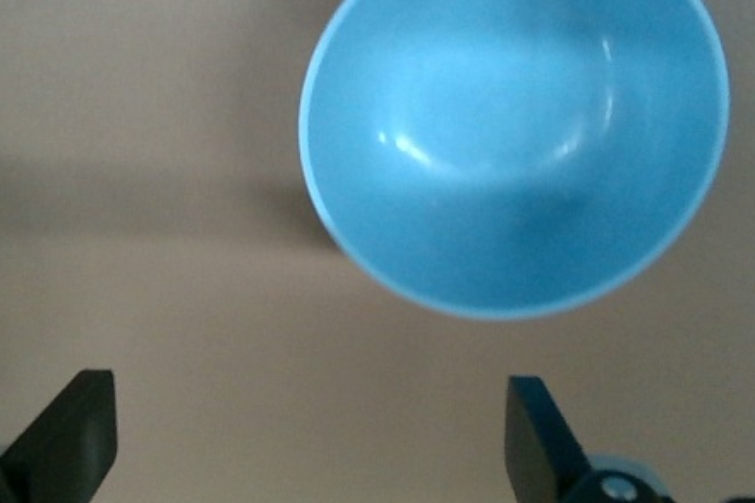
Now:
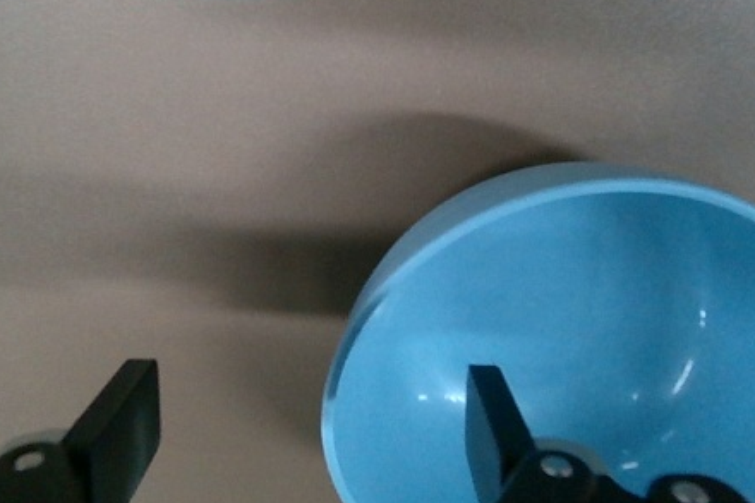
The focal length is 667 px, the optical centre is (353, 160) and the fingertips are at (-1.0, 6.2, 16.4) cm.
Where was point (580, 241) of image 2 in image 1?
[494, 4]
